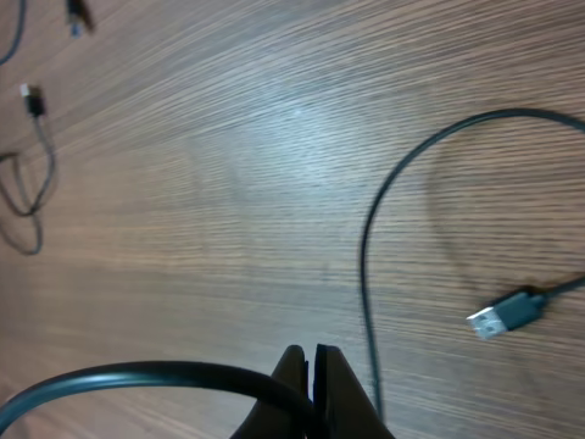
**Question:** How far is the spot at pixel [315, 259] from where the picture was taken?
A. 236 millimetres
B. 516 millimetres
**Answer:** A

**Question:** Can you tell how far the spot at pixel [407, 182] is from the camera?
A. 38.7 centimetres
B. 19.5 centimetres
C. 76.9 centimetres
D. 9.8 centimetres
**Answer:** B

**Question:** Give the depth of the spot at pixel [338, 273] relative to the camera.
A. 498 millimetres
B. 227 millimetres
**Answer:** B

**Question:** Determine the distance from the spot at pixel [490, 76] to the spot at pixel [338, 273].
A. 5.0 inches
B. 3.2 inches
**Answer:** A

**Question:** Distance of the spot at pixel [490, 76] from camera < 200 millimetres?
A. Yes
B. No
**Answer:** A

